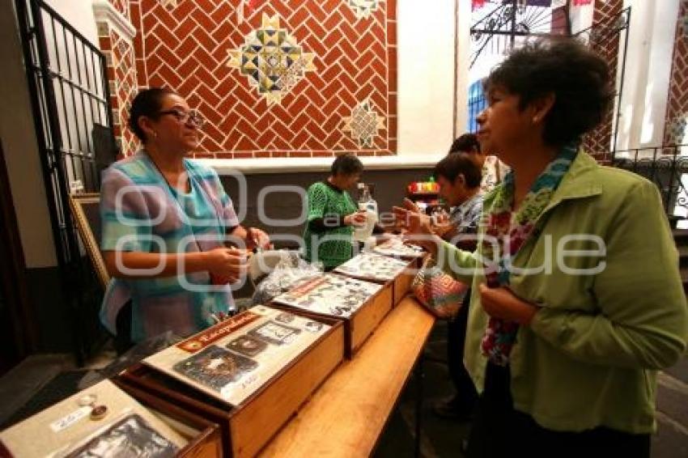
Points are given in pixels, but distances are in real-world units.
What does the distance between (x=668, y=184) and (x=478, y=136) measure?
22.6 ft

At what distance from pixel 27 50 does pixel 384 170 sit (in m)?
3.57

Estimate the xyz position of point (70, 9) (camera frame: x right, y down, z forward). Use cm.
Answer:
(-222, -179, 300)

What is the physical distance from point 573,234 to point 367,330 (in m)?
0.92

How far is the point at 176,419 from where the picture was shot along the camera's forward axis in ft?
2.59

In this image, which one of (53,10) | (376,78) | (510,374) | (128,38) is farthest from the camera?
(376,78)

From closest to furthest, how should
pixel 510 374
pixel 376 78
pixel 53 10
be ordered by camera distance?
pixel 510 374
pixel 53 10
pixel 376 78

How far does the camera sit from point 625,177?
0.86 meters

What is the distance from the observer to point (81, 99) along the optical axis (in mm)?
3062

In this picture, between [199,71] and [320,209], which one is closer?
[320,209]

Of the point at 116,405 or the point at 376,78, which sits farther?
the point at 376,78

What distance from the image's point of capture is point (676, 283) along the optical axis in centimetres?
82

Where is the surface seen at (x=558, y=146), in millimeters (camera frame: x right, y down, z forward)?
(587, -225, 1013)

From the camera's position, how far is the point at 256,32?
4.29 metres

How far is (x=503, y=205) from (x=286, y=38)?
4034mm

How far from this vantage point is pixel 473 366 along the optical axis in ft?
4.00

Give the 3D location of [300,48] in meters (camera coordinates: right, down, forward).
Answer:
(-0.52, -2.17, 4.43)

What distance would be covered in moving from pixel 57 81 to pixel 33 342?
6.71 feet

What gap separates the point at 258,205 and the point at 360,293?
3241 mm

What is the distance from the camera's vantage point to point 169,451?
692 mm

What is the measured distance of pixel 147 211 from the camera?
1.34 meters

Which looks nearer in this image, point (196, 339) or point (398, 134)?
point (196, 339)

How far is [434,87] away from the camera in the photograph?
4.80 meters
